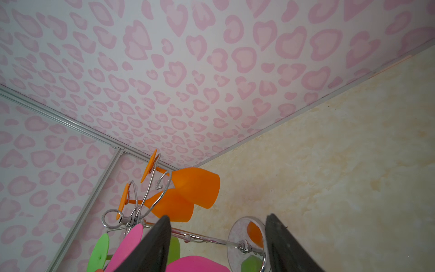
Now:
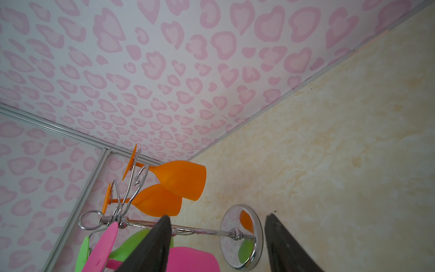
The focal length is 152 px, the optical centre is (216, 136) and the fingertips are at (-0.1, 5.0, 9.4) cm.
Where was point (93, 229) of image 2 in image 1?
[114, 227]
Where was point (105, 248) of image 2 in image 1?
[129, 248]
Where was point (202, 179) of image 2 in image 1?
[216, 188]
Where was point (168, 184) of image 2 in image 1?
[183, 189]
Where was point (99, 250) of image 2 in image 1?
[124, 249]
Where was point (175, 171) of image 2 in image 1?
[191, 178]
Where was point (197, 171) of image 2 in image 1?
[212, 179]
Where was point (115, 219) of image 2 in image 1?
[134, 221]
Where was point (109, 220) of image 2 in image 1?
[129, 221]
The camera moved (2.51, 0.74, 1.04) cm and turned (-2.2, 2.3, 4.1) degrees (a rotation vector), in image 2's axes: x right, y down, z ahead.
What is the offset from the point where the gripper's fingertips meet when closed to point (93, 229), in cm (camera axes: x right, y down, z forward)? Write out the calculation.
Same point in image 1: (114, 227)
Lens distortion: small
With the camera's turn undone = (114, 227) rotated by (2.2, -2.3, -4.1) degrees = (114, 229)
Disparity in x = 114 - 93 = 21 px
Pixels from centre = 114 - 216 = -102 px
Depth = (focal length × move right - pixels from centre × move ahead) / disparity = (152 × 2.51 - (-102) × 1.04) / 21 = (381.52 - (-106.08)) / 21 = 487.6 / 21 = 23.2 cm
Right of the camera ≈ -18.7 cm
Down from the camera ≈ 13.2 cm
Offset = (right, down, depth) - fingertips = (-18.7, 13.2, 23.2) - (-0.1, 5.0, 9.4) = (-18.6, 8.2, 13.8) cm
Between the fingers? no
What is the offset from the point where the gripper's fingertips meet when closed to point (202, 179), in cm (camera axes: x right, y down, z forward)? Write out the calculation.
Same point in image 1: (216, 188)
Lens distortion: small
With the camera's turn undone = (216, 188) rotated by (2.2, -2.3, -4.1) degrees = (213, 182)
Disparity in x = 213 - 202 = 11 px
Pixels from centre = 213 - 216 = -3 px
Depth = (focal length × move right - pixels from centre × move ahead) / disparity = (152 × 2.51 - (-3) × 1.04) / 11 = (381.52 - (-3.12)) / 11 = 384.64 / 11 = 35.0 cm
Right of the camera ≈ -3.1 cm
Down from the camera ≈ 9.1 cm
Offset = (right, down, depth) - fingertips = (-3.1, 9.1, 35.0) - (-0.1, 5.0, 9.4) = (-3.0, 4.1, 25.6) cm
Between the fingers? no
